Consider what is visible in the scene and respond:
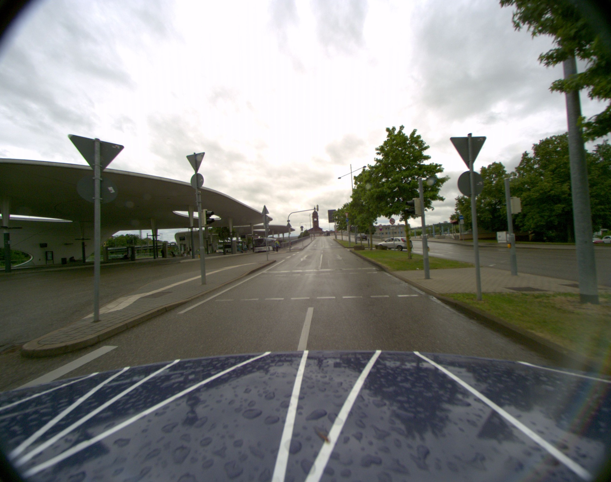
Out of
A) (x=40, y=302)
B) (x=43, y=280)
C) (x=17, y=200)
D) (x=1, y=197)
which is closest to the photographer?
(x=40, y=302)

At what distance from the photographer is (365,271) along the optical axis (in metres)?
10.6

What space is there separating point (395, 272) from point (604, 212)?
86.7 ft

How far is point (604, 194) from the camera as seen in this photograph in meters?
19.9

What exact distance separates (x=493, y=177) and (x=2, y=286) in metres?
49.5

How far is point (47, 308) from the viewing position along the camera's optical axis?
21.3 ft

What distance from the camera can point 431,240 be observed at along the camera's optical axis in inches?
1562

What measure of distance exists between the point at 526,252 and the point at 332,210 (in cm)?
4713

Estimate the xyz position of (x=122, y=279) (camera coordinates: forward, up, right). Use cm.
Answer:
(1180, -197, -1011)

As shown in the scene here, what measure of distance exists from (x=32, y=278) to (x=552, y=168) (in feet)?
148

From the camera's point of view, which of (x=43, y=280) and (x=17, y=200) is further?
(x=17, y=200)

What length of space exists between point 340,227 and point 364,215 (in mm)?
29693

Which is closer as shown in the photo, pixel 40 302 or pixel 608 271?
pixel 40 302

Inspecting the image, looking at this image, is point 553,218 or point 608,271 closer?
point 608,271

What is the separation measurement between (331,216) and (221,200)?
129 ft

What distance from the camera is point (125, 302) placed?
6451mm

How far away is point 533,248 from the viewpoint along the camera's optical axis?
20395mm

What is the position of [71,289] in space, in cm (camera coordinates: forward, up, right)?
(943, -203, -1035)

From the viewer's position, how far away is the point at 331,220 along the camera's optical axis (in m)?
61.6

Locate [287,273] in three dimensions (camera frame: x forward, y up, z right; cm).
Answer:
(1119, -157, -100)

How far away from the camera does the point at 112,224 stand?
38.0m

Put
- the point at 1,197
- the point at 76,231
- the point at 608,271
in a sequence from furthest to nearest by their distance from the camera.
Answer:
the point at 76,231, the point at 1,197, the point at 608,271

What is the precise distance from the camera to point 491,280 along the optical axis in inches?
295
